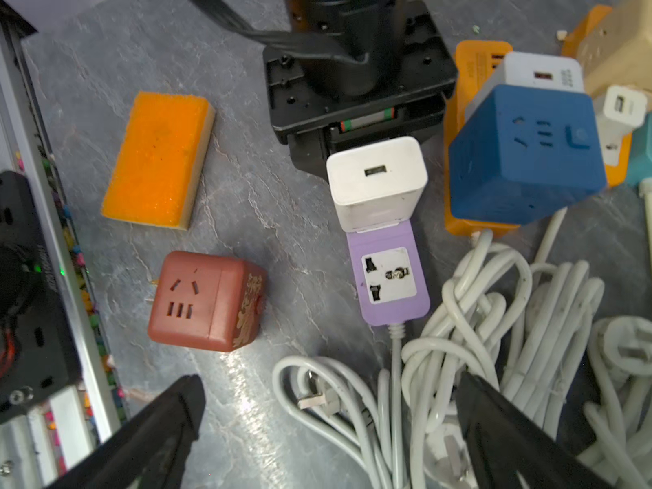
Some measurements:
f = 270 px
The white plug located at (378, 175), as compared with the red-brown cube socket, is found further to the right in the image.
For the orange sponge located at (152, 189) to get to the white plug, it must be dragged across the image to the right.
Camera depth of the white plug relative to the orange sponge: closer.
Vertical direction of the orange sponge from the red-brown cube socket in the frame: up
The vertical direction in the picture that takes the red-brown cube socket to the white plug is up.
